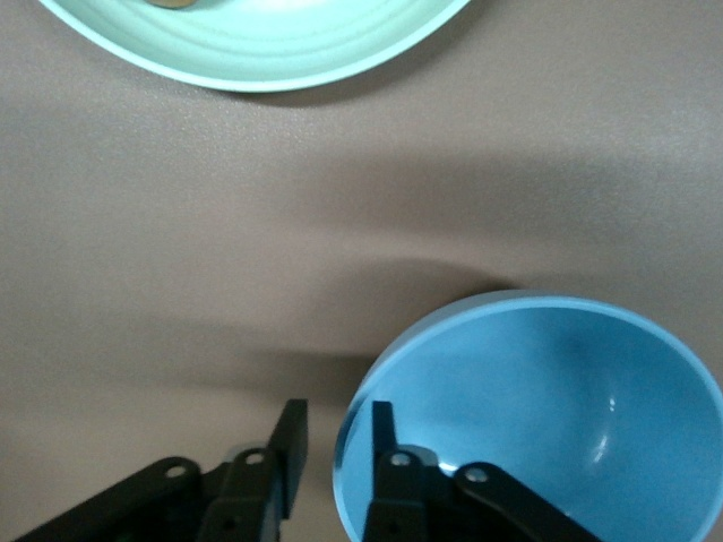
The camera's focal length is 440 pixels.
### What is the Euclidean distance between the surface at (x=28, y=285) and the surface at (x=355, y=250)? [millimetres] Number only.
147

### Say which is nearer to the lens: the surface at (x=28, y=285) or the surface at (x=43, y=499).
surface at (x=28, y=285)

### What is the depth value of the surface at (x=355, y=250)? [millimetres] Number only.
187

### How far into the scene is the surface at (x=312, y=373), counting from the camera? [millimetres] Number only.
203

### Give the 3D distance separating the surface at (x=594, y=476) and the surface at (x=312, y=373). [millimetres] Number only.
129

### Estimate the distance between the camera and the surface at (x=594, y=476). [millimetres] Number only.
182

